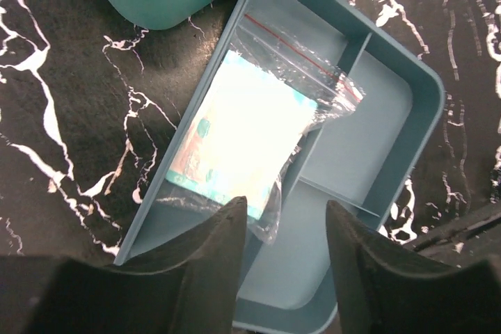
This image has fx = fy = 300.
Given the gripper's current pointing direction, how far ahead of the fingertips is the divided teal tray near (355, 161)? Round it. Approx. 7 centimeters.
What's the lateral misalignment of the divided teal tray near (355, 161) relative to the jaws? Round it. That's 5 centimeters right.
